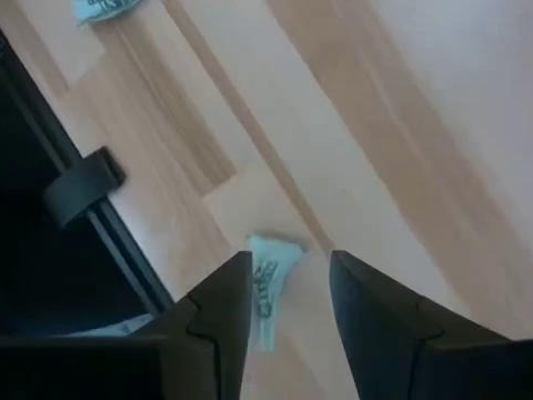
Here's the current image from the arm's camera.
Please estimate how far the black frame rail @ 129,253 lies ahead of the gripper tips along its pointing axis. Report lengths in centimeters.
Close to 10.5 centimeters.

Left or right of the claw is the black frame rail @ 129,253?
Going by the photo, left.

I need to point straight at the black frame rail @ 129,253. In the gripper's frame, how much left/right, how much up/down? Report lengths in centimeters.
Move 9.2 centimeters to the left and 5.4 centimeters down.

